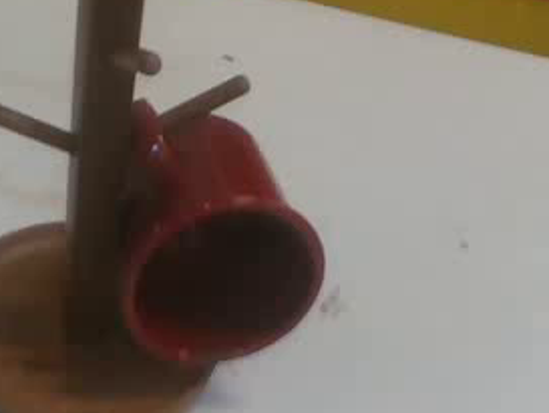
Measure the width of the red mug seen at (224, 266) from the image. I need it in centimeters. Answer: 9.0 cm
